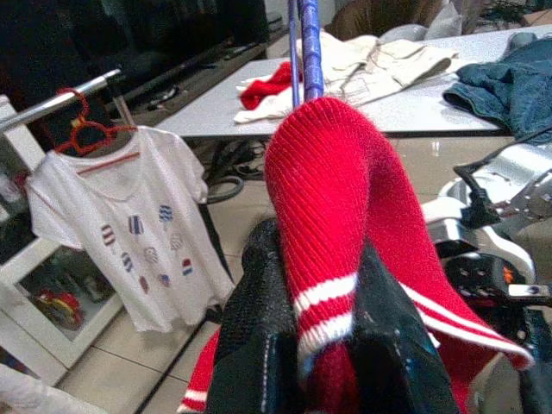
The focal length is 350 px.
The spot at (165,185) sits 86.4 cm from the camera.
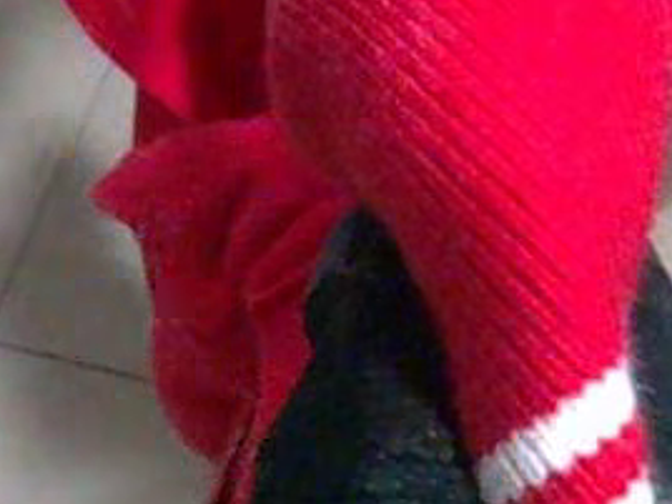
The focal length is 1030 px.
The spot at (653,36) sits 6.0 cm from the camera.
